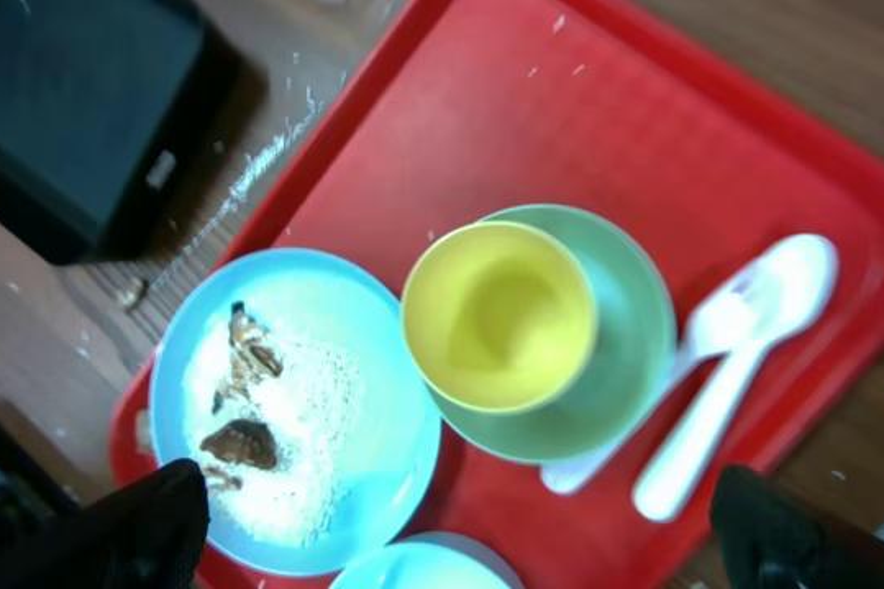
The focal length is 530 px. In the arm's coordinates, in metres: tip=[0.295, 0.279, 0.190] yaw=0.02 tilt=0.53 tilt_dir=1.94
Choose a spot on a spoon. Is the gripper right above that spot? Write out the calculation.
Spoon: pixel (786, 301)
Spot straight below the gripper: (517, 402)
Gap right in the image: about 0.122 m
Gap up in the image: about 0.042 m
Image right, in the arm's axes = (cos(yaw), sin(yaw)) = (cos(0.02), sin(0.02)) = (1.000, 0.020)
Image up, in the arm's axes = (-sin(yaw), cos(yaw)) = (-0.020, 1.000)
Move = gap right * image right + gap up * image up = 0.122 * (1.000, 0.020) + 0.042 * (-0.020, 1.000) = (0.121, 0.044) m
Target = tip + move = (0.295, 0.279) + (0.121, 0.044) = (0.416, 0.323) m
Length of the move = sqrt(0.121^2 + 0.044^2) = 0.129 m
Lined up (within 0.02 m)? 0.129 >= 0.02, so no
